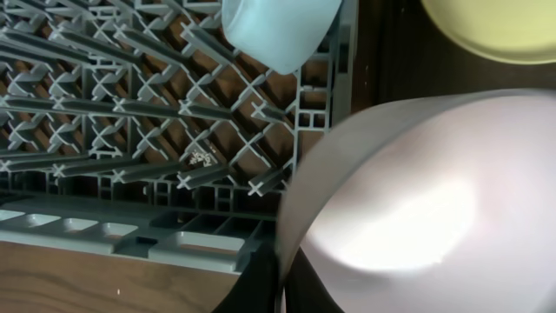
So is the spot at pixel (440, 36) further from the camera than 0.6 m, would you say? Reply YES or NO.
NO.
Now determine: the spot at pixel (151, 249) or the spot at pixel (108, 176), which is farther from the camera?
The spot at pixel (108, 176) sits farther back.
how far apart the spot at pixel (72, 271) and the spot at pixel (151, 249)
They're about 0.218 m apart.
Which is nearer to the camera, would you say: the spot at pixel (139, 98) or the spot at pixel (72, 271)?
The spot at pixel (139, 98) is closest.
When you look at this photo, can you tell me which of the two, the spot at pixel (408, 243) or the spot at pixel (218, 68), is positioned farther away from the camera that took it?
Farther: the spot at pixel (218, 68)
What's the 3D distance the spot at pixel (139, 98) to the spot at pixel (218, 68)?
About 0.088 m, straight-line.
